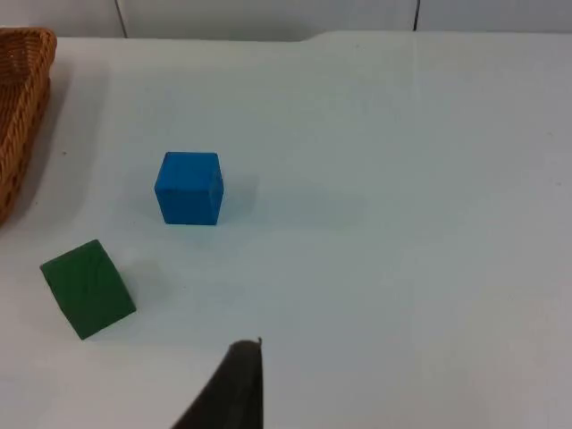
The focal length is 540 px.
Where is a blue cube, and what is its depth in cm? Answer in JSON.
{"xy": [188, 189], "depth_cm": 48.2}
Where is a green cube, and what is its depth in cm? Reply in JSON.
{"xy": [87, 288], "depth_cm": 42.0}
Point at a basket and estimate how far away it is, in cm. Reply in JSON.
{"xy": [19, 107], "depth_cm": 54.1}
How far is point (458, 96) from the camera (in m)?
0.632
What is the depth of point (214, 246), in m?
0.503
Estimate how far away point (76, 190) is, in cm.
55.7
